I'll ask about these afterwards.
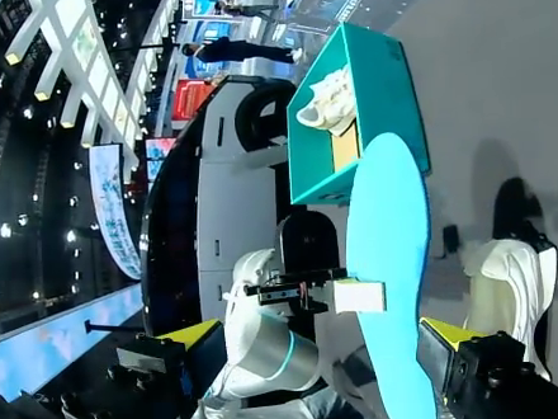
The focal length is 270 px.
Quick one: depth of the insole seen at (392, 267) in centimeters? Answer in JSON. {"result_cm": 17.2}
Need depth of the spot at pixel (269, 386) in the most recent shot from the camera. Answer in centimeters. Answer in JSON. {"result_cm": 38.1}
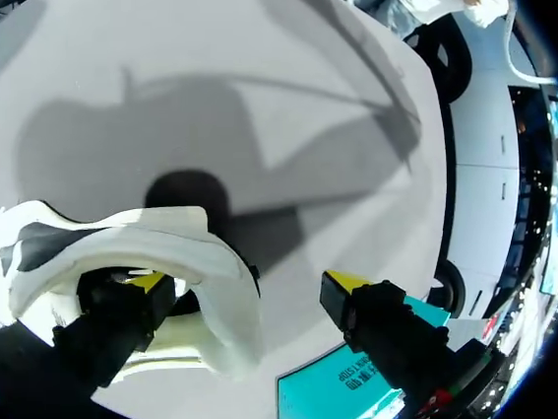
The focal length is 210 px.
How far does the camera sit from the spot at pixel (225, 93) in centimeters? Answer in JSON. {"result_cm": 15.8}
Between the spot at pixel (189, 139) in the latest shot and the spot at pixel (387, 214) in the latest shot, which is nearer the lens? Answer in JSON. {"result": "spot at pixel (189, 139) in the latest shot"}
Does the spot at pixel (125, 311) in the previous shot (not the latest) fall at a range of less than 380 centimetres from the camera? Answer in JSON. {"result": false}
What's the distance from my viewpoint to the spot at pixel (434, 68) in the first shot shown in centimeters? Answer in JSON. {"result_cm": 37.0}
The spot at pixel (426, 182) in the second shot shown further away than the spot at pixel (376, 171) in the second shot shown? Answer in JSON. {"result": true}
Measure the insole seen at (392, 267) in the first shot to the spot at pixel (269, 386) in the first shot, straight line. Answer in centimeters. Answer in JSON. {"result_cm": 34.6}
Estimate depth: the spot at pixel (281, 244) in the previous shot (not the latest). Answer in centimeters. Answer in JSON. {"result_cm": 27.9}
